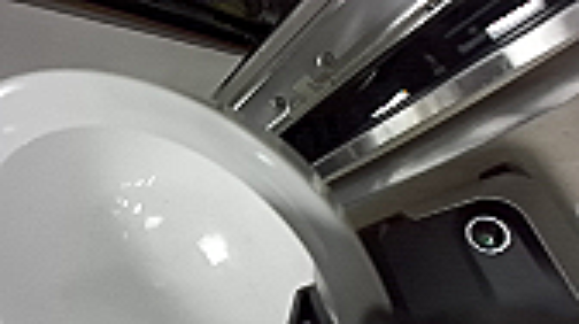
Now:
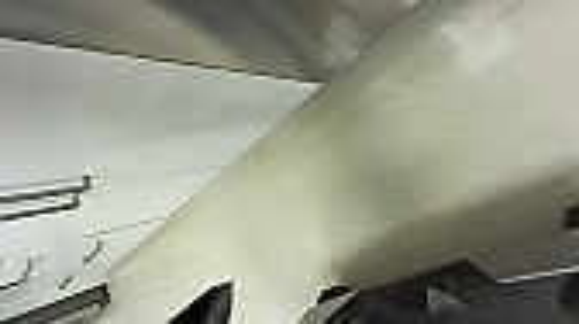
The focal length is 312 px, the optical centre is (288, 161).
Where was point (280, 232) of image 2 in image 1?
hidden
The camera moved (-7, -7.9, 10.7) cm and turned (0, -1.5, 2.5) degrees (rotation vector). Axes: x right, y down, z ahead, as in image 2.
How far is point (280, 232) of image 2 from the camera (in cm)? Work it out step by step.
Same point in image 1: hidden, so can't triangulate
Depth ≈ 109.6 cm
